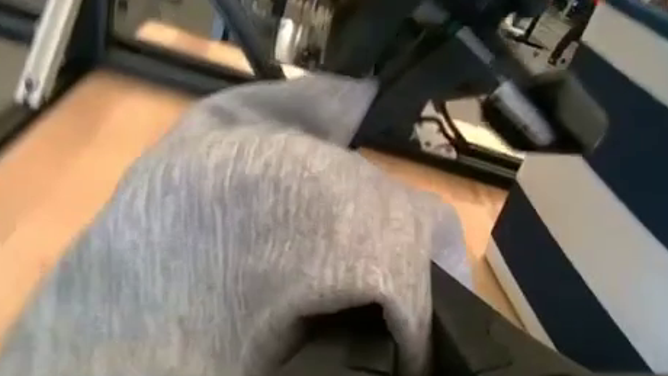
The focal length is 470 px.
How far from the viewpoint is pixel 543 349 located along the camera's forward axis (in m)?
0.063

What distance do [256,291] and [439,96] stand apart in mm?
140

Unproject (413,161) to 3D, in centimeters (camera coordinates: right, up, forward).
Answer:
(10.3, 3.3, 61.2)

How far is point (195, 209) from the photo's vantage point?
0.099 meters

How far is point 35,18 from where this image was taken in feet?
1.766

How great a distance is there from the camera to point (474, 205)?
57.3cm

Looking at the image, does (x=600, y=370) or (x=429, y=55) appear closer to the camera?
(x=429, y=55)

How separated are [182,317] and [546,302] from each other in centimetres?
33.7

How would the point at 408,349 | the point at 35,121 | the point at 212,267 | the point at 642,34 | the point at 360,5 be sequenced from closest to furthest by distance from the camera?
the point at 408,349
the point at 212,267
the point at 360,5
the point at 642,34
the point at 35,121

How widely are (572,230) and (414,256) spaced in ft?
0.967

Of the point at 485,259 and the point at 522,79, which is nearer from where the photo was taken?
the point at 522,79

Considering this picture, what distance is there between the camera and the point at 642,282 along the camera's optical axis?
273 mm

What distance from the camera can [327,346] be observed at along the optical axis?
0.213 ft

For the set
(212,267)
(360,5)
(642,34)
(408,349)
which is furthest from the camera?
(642,34)

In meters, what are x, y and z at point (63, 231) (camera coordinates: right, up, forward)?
(-0.192, -0.031, 0.337)

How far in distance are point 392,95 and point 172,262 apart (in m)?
0.126

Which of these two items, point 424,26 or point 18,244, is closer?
point 424,26

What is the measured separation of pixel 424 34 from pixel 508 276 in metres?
0.288

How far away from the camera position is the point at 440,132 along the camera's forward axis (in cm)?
62.5

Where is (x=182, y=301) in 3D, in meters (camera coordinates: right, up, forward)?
(-0.030, -0.023, 0.093)

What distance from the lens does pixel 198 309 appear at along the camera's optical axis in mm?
92

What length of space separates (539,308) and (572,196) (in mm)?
95

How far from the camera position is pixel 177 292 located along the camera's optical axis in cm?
9.4
